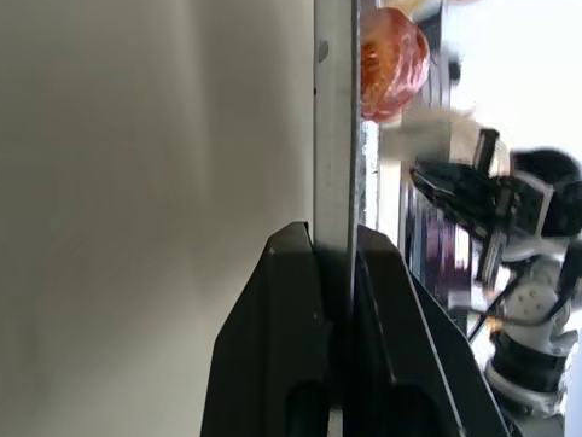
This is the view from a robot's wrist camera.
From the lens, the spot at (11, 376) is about 3.3 inches away.
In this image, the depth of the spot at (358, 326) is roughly 2.7 inches.
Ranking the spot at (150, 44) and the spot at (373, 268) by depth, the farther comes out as the spot at (150, 44).
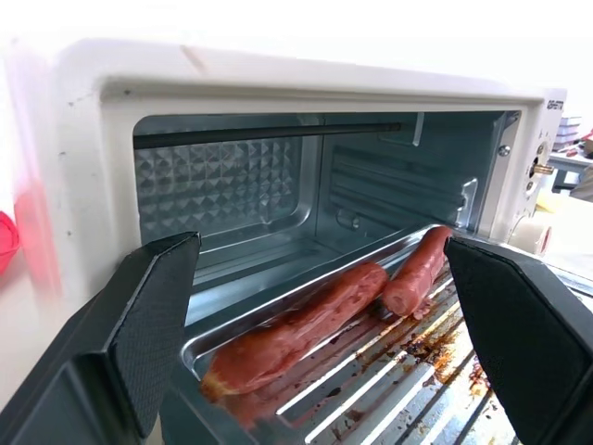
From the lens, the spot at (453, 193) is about 12.6 inches away.
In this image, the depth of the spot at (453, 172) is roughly 12.5 inches.
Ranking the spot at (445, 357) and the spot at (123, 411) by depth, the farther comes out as the spot at (445, 357).
